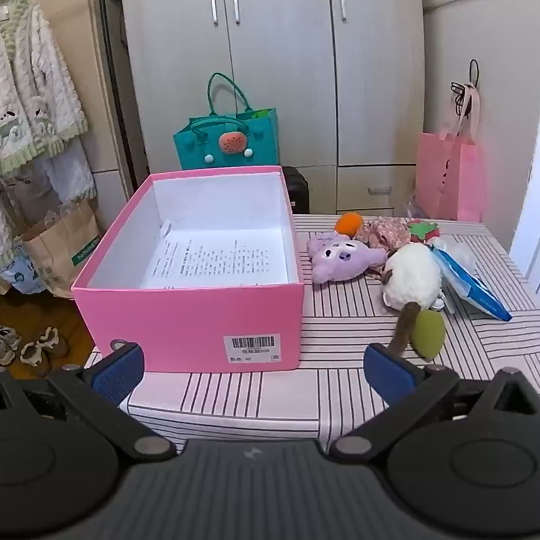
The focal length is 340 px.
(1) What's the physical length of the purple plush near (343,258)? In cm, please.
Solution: 9.7 centimetres
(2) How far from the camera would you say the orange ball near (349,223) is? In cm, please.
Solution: 49.7 centimetres
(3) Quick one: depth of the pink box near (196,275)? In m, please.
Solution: 0.465 metres
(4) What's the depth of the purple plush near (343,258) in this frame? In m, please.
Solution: 0.421 metres
